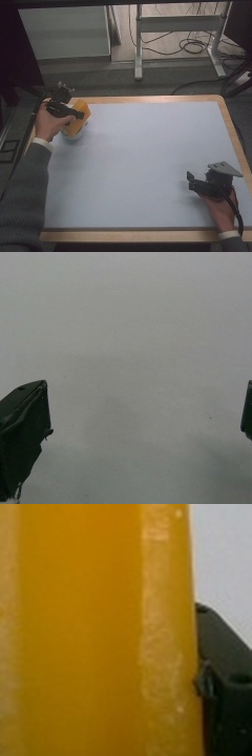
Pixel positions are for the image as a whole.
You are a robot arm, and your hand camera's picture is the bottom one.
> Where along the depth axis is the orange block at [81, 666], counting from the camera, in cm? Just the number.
8.1
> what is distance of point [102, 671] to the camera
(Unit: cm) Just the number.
8.1
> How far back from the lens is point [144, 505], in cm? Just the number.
8.9
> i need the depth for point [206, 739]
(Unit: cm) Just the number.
8.4
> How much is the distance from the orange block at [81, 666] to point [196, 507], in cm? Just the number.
20.6
